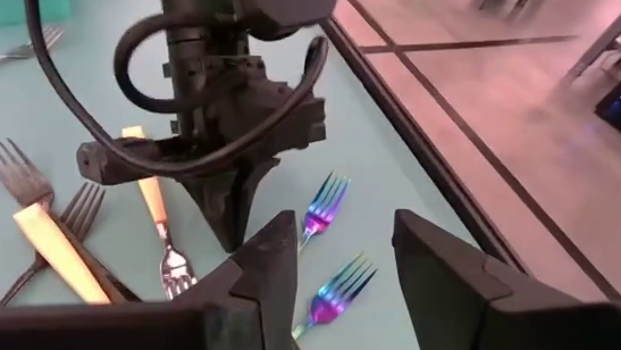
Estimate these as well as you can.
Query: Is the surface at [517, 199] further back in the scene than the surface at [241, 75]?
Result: Yes
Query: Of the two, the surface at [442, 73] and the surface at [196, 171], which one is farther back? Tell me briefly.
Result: The surface at [442, 73].
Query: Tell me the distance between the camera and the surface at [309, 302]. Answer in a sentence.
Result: It's roughly 302 millimeters from the lens.
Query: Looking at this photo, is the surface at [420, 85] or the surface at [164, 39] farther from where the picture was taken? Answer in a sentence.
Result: The surface at [420, 85] is further away.
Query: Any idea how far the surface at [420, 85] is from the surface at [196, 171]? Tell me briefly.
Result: About 2089 millimeters apart.
